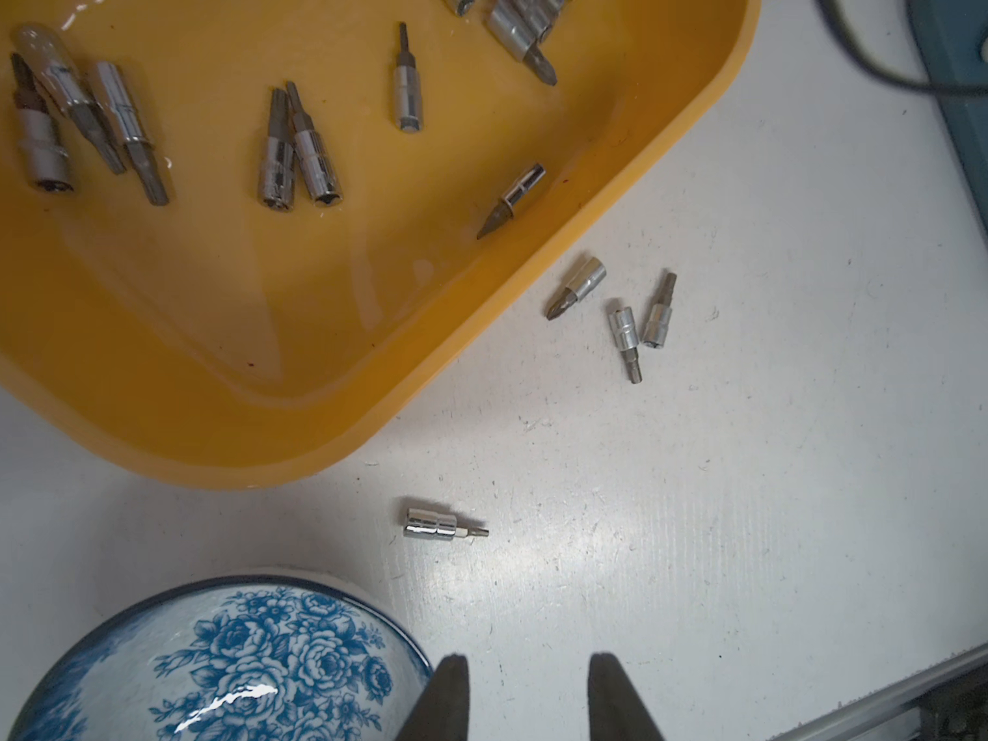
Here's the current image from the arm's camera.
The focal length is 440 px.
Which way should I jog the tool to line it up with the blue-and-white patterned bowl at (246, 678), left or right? Should be left.
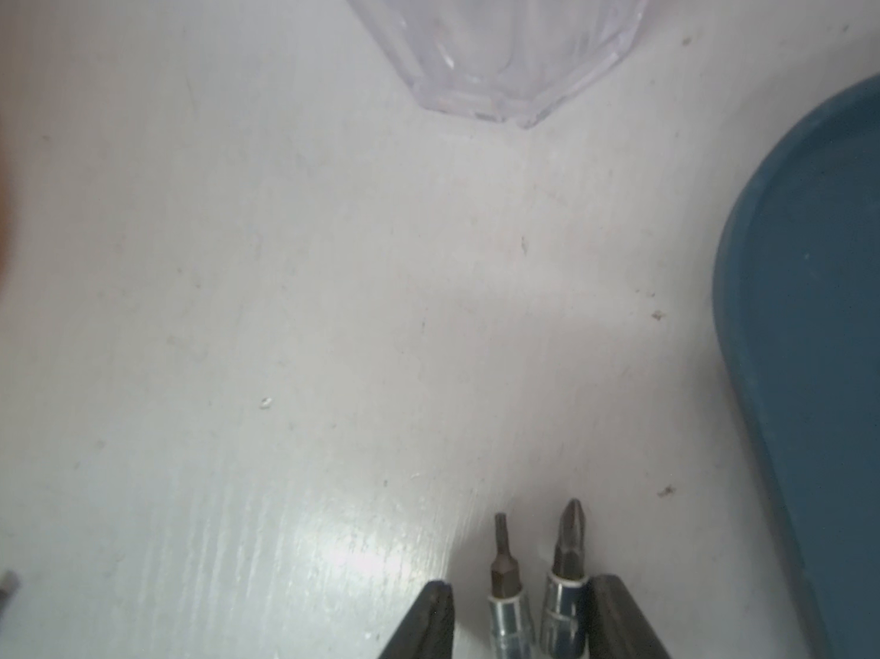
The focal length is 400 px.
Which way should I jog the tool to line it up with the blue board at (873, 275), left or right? Should be right.
